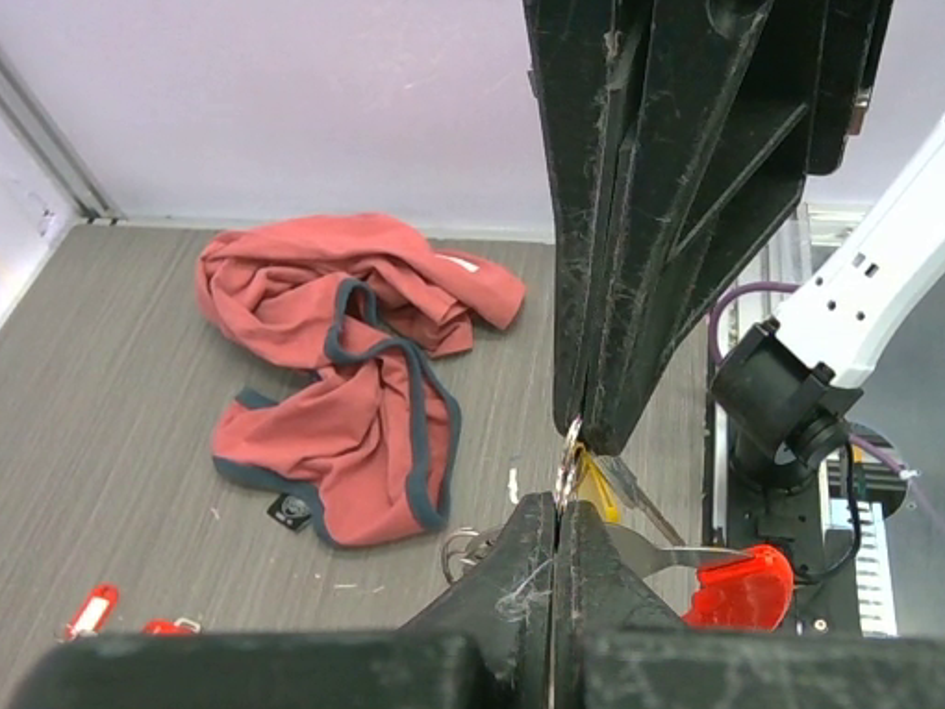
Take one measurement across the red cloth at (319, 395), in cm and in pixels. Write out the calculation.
Physical size ≈ 26.3 cm
Endpoints: (286, 492), (382, 218)
Apparent size = √((382 − 286)² + (492 − 218)²) = 290 px
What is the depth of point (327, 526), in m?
0.557
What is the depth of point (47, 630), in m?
0.545
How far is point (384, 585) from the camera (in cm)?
54.8
